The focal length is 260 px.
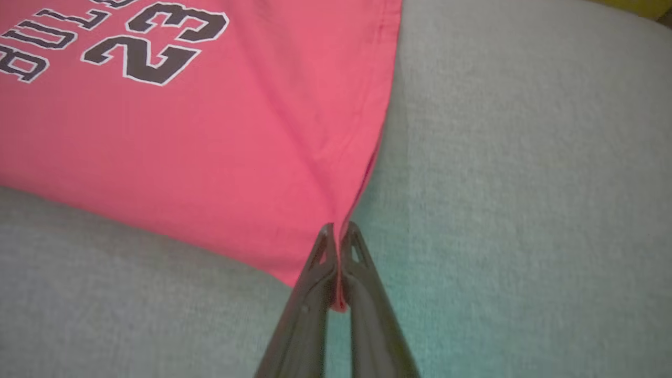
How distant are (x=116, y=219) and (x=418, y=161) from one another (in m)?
0.18

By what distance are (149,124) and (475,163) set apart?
19.7 centimetres

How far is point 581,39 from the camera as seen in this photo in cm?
21.0

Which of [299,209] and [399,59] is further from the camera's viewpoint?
[399,59]

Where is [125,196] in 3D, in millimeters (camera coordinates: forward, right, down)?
(135, -113, -7)

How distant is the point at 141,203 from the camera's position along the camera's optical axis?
13.4 cm

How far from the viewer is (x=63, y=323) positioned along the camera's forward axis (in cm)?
12.9

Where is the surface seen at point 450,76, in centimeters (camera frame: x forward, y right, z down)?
(18.1, 8.1, -9.4)

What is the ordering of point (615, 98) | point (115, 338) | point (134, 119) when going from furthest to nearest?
point (615, 98), point (134, 119), point (115, 338)

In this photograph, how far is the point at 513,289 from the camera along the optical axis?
134 mm

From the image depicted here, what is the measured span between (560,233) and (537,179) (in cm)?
3.4

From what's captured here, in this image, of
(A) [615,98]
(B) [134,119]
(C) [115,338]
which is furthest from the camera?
(A) [615,98]

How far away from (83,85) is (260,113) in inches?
4.75

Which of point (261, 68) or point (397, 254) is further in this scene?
point (261, 68)

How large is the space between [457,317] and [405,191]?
71 millimetres

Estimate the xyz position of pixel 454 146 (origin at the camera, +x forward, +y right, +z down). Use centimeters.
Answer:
(16.0, 7.3, -3.9)

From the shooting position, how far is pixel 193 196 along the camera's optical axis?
0.14 metres

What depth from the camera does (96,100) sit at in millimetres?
156

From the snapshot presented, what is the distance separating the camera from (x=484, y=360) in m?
0.12

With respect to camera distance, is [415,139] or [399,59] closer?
[415,139]

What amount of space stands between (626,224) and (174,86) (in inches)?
11.44

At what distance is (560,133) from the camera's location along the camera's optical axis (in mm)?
167

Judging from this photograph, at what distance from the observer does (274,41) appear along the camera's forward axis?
17.3 centimetres
